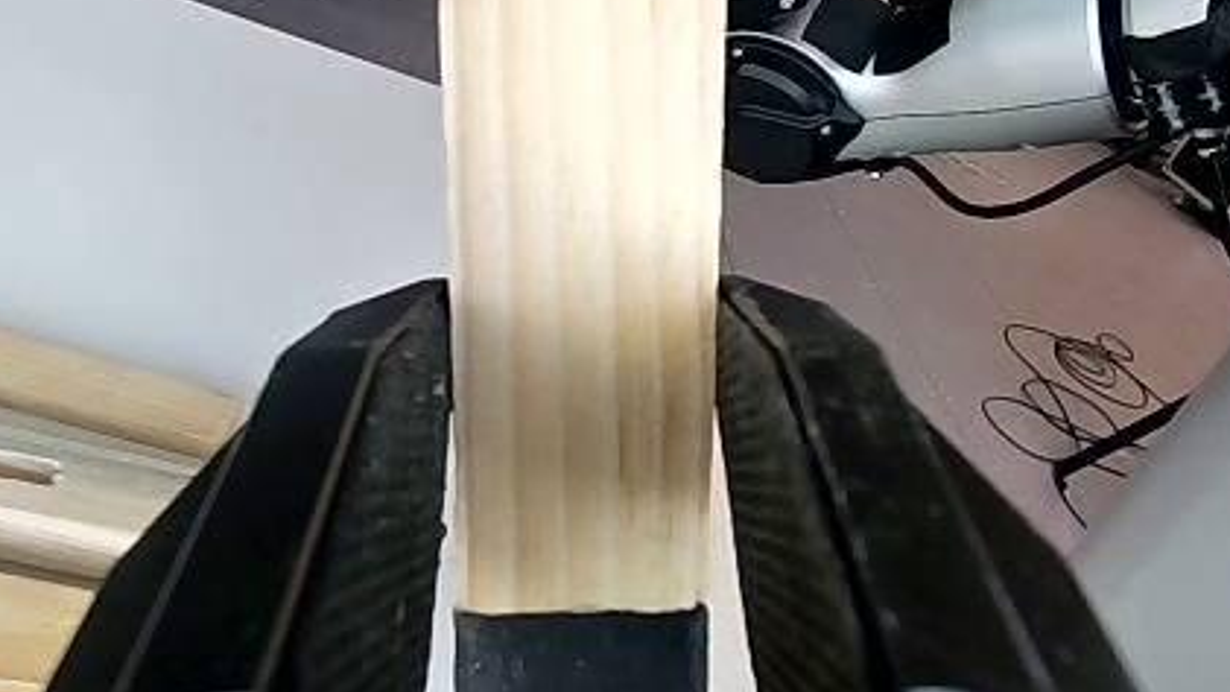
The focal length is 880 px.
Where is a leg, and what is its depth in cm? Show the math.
Position in the image: (582, 68)
Edge pixels: (445, 118), (723, 118)
Apparent span = 723 - 445 = 278 px
Real span: about 3.0 cm
Distance = focal length * real span / apparent span = 880 * 3.0 / 278 = 9.5 cm
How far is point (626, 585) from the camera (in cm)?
9.7
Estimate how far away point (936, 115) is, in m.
0.318
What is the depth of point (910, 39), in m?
0.315
